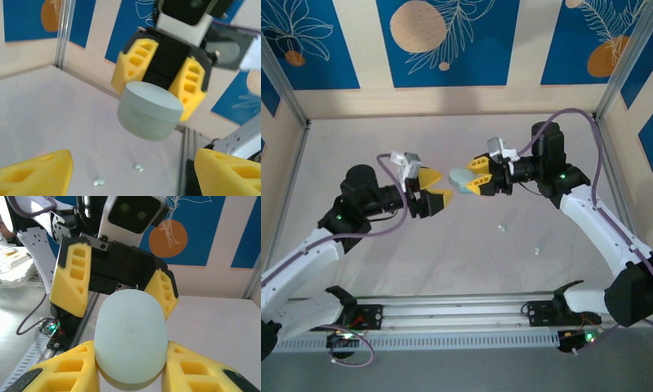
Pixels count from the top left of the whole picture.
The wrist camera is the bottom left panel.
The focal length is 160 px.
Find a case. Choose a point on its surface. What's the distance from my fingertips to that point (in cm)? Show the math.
Where the fingertips would meet: pixel (132, 351), depth ≈ 9.4 cm
Case: pixel (130, 339), depth ≈ 8.1 cm
Ahead = object depth - fingertip depth = 8.1 - 9.4 = -1.3 cm
Right of the fingertips ≈ -0.1 cm
Down from the fingertips ≈ -1.1 cm
Straight-line distance = √(ahead² + right² + down²) = √((-1.3)² + (-0.1)² + (-1.1)²) = 1.7 cm
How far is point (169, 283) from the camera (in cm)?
17.6
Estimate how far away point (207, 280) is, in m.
0.763
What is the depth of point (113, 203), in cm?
13.9
